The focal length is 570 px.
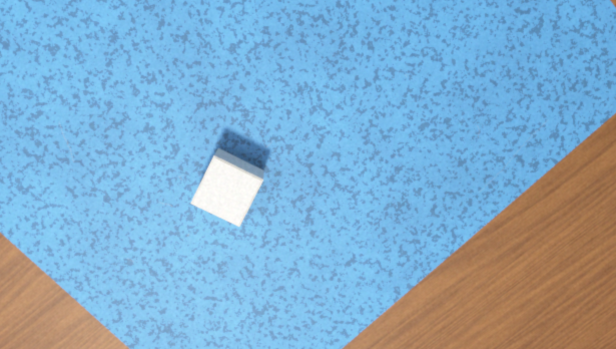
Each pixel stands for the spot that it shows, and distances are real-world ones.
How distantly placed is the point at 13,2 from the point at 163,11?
0.322ft

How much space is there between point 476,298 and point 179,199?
23.8cm

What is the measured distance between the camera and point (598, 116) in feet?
1.37

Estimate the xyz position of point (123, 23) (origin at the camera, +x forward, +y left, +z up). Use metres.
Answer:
(0.384, 0.124, 0.101)

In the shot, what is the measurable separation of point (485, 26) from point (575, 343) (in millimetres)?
259

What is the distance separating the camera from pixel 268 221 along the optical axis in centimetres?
41.6

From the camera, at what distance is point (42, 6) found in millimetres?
378

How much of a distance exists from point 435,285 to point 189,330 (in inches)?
7.49

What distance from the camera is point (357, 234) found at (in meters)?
0.42

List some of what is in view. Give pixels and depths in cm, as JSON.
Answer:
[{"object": "cube", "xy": [228, 187], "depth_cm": 37.3}]

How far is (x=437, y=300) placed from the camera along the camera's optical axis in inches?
17.30

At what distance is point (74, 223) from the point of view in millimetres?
406

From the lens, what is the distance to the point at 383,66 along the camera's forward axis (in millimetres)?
401

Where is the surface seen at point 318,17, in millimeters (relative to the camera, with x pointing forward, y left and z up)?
(392, -7, 107)

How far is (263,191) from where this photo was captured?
41.2cm
